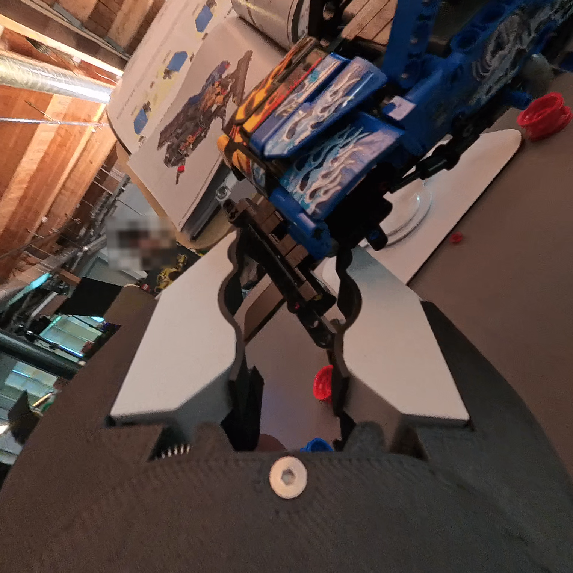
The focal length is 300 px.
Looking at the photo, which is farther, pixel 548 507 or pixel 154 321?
pixel 154 321

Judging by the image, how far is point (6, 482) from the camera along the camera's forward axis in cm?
5.5

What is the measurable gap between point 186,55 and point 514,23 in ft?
1.154

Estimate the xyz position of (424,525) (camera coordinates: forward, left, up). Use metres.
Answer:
(0.046, -0.020, -0.034)

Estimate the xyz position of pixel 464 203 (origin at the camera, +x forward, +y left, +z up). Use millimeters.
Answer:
(270, -163, 78)

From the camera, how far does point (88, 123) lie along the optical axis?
14.263ft

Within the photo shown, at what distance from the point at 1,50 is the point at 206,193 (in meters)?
3.343

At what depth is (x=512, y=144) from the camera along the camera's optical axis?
0.856ft

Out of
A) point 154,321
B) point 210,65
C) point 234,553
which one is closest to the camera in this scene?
point 234,553

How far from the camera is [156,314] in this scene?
0.088 meters

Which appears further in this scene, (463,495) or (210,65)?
(210,65)

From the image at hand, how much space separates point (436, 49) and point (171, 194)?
254 millimetres

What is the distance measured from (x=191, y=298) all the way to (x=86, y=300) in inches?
81.11

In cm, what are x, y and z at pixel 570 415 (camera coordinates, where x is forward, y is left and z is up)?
(14.3, -13.2, -5.9)

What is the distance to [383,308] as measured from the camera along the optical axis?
0.294ft

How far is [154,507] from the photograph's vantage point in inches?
1.92

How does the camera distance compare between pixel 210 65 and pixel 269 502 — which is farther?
pixel 210 65

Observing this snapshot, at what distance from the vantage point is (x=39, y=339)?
1903 millimetres

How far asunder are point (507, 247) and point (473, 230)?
40mm

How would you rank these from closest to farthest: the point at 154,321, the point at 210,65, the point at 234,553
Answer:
1. the point at 234,553
2. the point at 154,321
3. the point at 210,65

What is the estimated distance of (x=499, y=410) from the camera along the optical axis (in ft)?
0.211

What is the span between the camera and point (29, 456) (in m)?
0.059

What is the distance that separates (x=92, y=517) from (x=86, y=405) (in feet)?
0.080
